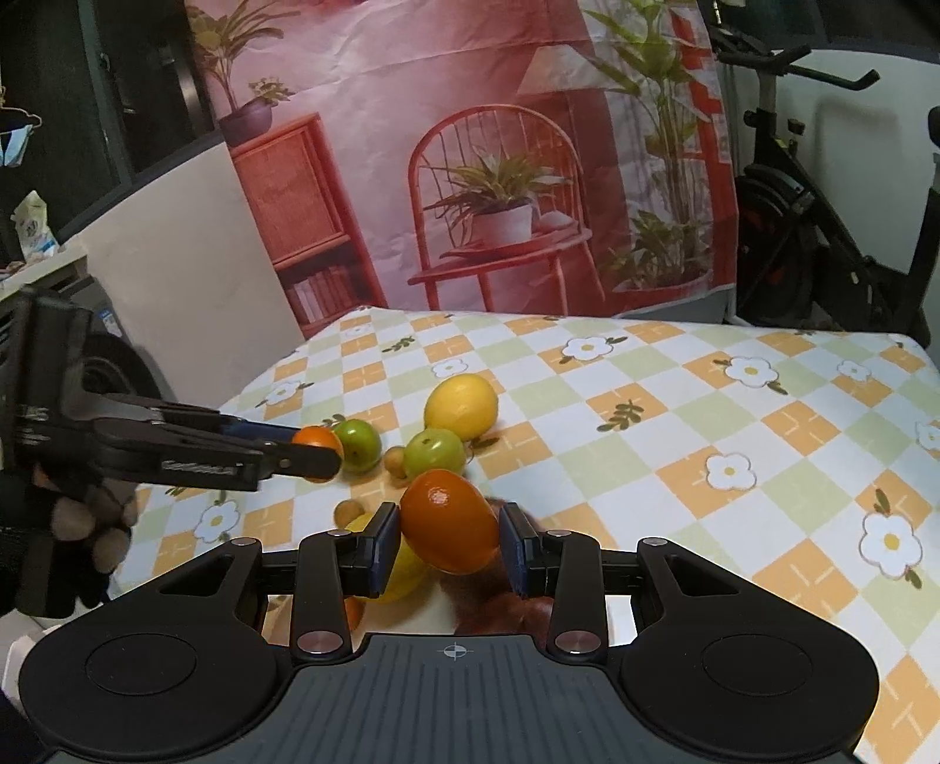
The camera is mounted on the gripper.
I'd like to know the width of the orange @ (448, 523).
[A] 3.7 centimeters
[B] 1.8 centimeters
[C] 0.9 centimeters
[A] 3.7 centimeters
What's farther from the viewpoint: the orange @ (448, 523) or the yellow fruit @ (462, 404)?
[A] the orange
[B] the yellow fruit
[B] the yellow fruit
